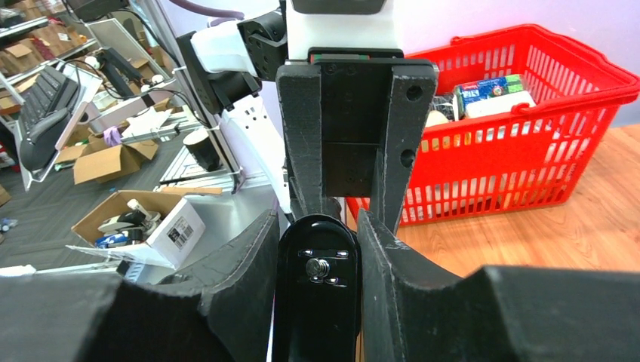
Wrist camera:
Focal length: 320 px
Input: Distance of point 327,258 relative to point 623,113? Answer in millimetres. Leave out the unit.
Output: 949
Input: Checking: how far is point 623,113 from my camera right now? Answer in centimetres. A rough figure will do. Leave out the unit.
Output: 74
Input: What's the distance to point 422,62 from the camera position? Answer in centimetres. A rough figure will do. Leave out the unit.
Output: 16
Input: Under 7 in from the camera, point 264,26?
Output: No.
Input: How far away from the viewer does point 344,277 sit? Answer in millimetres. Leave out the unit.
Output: 125
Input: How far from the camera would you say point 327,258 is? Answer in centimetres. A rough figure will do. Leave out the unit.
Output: 13
